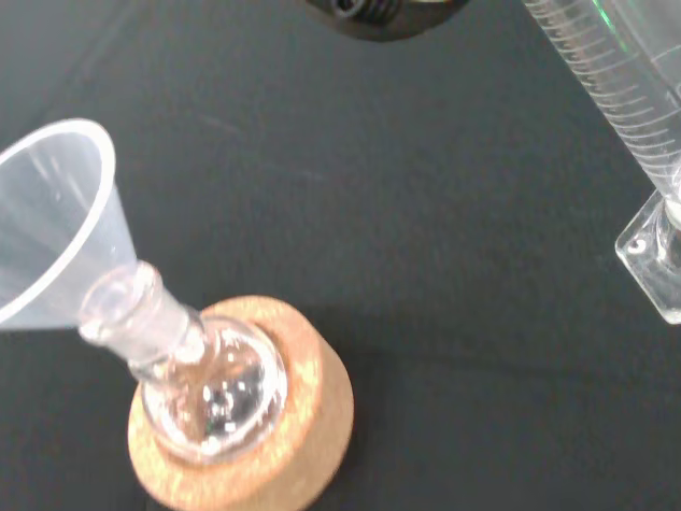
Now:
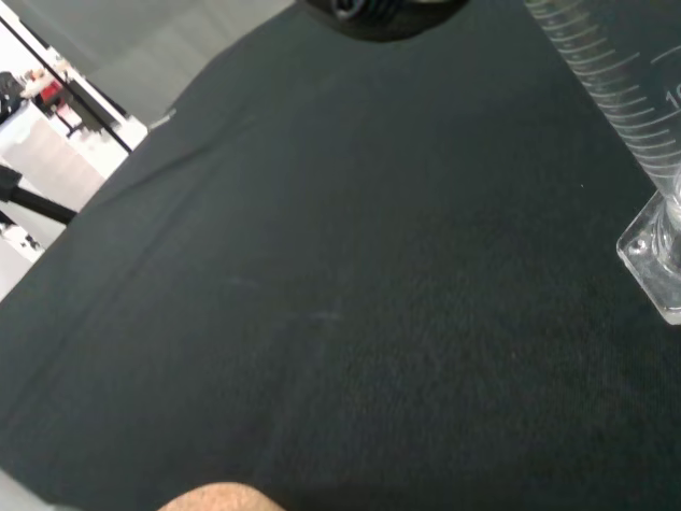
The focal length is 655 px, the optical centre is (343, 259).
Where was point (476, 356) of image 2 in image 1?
[436, 230]
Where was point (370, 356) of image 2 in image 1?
[352, 216]
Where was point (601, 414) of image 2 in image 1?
[519, 282]
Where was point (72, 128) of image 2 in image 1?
out of view
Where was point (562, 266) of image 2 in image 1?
[505, 174]
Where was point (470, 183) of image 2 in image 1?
[440, 84]
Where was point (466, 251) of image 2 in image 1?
[433, 145]
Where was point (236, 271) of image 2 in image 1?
[214, 114]
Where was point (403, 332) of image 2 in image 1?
[380, 202]
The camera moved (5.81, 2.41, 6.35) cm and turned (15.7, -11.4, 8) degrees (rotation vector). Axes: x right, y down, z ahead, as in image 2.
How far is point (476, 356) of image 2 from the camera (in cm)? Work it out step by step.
Match in image 1: (436, 230)
Lens distortion: small
Without the rotation = (436, 230) rotated by (-15.7, 11.4, -8) degrees = (587, 392)
Parallax in x = 587 − 476 = 111 px
Pixels from centre = 587 − 343 = 244 px
Depth = (focal length × move right − pixels from centre × move ahead) / parallax = (655 × 5.81 − 244 × 6.35) / 111 = (3805.55 − 1549.4) / 111 = 2256.15 / 111 = 20.3 cm
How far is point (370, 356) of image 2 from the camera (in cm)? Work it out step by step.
Match in image 1: (352, 216)
Lens distortion: small
Without the rotation = (352, 216) rotated by (-15.7, 11.4, -8) degrees = (493, 388)
Parallax in x = 493 − 370 = 123 px
Pixels from centre = 493 − 343 = 150 px
Depth = (focal length × move right − pixels from centre × move ahead) / parallax = (655 × 5.81 − 150 × 6.35) / 123 = (3805.55 − 952.5) / 123 = 2853.05 / 123 = 23.2 cm
